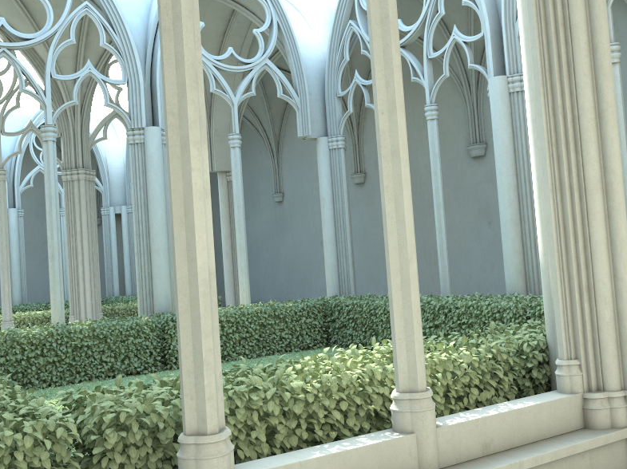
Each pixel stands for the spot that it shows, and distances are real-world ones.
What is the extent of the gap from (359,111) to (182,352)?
17.4m

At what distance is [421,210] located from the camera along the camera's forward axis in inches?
719

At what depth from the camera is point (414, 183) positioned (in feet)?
60.6

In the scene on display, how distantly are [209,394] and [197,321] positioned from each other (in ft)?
1.13

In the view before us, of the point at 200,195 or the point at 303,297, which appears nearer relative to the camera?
the point at 200,195

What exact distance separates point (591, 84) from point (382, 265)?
49.3ft

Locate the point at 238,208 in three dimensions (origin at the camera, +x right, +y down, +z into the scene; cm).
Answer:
(-138, -48, 1297)

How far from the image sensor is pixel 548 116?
483 cm

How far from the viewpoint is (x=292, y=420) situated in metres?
3.98

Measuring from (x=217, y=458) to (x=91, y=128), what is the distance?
958 inches

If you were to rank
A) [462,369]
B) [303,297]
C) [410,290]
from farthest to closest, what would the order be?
[303,297] → [462,369] → [410,290]

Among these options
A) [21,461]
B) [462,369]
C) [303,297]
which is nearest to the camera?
[21,461]

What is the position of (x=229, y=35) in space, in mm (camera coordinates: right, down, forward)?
(-1999, -4746, 16790)

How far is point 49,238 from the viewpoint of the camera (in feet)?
36.6

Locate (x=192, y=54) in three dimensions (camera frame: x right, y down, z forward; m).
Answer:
(-0.58, -0.86, 3.36)

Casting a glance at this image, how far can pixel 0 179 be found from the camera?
15046mm

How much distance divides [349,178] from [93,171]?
25.2 feet

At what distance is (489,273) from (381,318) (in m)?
5.85

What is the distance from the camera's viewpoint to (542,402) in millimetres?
4501

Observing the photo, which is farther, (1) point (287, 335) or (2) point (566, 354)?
(1) point (287, 335)

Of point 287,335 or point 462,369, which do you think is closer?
point 462,369

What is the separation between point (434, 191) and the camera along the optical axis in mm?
11709

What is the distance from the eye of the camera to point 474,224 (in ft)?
55.0
